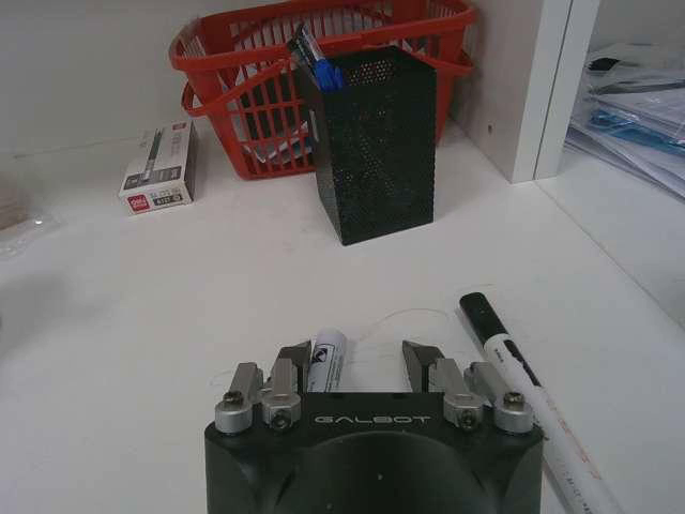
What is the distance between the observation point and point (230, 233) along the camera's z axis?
33.3 cm

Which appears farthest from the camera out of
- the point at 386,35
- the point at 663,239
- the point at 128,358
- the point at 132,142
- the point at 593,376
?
the point at 132,142

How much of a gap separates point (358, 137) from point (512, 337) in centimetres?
14.6

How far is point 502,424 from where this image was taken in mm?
125

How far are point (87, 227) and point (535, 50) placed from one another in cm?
37.9

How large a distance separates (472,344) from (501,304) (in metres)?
0.036

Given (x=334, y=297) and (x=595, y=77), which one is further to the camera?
(x=595, y=77)

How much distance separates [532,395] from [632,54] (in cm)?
47.4

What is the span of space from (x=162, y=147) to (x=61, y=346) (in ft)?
0.759

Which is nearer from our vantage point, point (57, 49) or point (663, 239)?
point (663, 239)

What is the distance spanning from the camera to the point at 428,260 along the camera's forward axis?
0.283 meters

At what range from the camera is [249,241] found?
0.322 m

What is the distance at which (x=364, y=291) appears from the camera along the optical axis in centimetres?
26.8

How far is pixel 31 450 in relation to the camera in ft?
0.690

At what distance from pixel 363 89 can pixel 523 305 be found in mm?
156

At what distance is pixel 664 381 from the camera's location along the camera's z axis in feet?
0.657

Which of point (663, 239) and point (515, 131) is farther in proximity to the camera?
point (515, 131)

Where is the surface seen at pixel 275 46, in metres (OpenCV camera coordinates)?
(-0.044, -0.153, 0.297)

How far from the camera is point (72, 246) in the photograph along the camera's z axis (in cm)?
34.5

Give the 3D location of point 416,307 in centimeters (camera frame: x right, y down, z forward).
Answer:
(4.8, 2.9, 25.3)

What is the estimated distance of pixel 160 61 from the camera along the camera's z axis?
0.459 metres

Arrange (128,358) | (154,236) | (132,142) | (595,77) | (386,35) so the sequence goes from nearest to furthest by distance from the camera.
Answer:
(128,358), (386,35), (154,236), (595,77), (132,142)

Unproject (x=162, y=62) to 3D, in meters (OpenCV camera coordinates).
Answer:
(-0.194, -0.219, 0.460)
